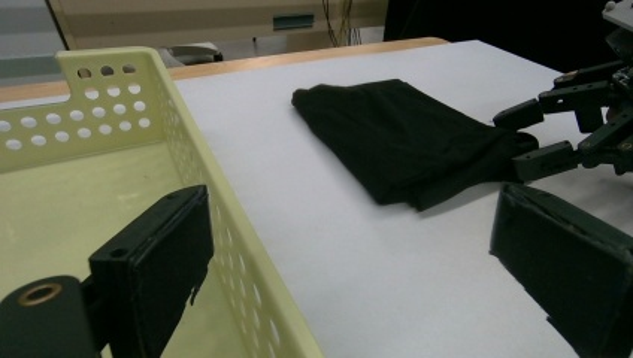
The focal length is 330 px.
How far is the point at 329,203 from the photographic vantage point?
256 millimetres

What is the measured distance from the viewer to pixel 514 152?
0.274 metres

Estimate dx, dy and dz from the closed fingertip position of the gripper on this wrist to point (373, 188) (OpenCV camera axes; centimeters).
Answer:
(3.6, 0.0, 14.3)

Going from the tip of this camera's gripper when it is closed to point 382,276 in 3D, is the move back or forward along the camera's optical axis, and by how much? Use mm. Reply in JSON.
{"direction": "forward", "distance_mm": 94}

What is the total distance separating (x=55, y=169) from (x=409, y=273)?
11.17 inches

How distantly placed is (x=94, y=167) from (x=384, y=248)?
0.240 meters

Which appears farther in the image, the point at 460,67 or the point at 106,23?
the point at 106,23

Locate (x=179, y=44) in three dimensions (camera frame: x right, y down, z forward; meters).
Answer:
(-0.552, -0.546, 1.300)

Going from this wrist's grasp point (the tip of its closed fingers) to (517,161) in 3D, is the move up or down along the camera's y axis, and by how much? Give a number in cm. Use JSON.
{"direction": "up", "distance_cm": 2.1}

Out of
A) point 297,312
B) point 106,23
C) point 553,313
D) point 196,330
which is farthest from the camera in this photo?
point 106,23

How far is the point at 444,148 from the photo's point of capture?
0.973 feet

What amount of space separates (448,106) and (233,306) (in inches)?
13.02

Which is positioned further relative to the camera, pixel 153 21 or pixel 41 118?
pixel 153 21

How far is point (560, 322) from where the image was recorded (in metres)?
0.072

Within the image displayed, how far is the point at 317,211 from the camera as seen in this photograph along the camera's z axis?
248 mm

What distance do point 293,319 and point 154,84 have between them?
0.243 metres

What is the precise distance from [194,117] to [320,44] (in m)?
1.489

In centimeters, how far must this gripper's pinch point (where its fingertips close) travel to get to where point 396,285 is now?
11.5

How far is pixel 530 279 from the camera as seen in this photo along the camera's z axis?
7.9 centimetres

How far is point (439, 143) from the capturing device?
308 mm

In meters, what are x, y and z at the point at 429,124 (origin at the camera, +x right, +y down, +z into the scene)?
(0.118, -0.057, 0.340)

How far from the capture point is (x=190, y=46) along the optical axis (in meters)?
1.830

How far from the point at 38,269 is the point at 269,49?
83.75 inches

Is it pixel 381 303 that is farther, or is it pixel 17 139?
pixel 17 139

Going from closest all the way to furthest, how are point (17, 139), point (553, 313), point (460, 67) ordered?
point (553, 313) → point (17, 139) → point (460, 67)

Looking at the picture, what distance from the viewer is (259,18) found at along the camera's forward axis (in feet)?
4.554

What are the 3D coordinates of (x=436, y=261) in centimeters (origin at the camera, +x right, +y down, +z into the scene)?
(8.1, 5.6, 22.0)
